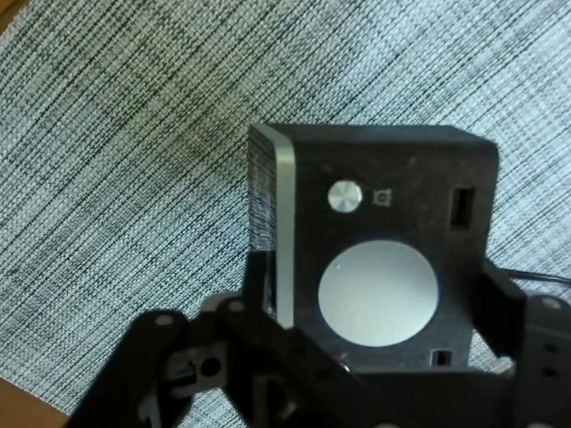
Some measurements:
is the pale round disc at (379, 293) thinner than 20 millimetres across
Answer:
No
I need the width of the small silver button at (345, 195). (Unit: mm)
Answer:
11 millimetres
